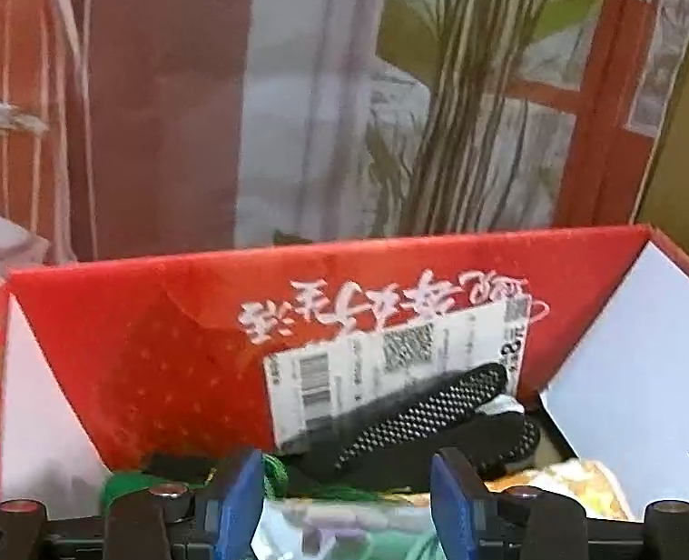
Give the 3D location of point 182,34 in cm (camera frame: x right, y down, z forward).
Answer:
(-10.6, -16.1, 41.5)

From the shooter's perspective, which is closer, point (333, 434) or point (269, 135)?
point (333, 434)

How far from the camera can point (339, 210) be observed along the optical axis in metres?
0.542

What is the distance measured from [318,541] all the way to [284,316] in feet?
0.329

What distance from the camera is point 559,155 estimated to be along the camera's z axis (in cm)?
56.0

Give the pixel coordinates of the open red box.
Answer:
(174, 342)

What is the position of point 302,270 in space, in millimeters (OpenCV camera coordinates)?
(-16, -4, 264)

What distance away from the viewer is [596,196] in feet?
1.975

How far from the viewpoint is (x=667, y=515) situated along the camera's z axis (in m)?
0.090

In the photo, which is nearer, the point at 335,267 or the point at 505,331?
the point at 335,267

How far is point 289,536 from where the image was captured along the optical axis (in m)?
0.199

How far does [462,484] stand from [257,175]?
0.409 metres

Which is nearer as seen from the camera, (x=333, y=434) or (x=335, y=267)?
(x=335, y=267)

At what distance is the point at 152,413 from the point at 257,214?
265 millimetres

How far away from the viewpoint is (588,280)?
1.054ft

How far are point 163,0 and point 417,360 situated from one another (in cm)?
27.6

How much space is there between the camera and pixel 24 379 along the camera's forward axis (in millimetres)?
212

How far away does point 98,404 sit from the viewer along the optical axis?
267 millimetres
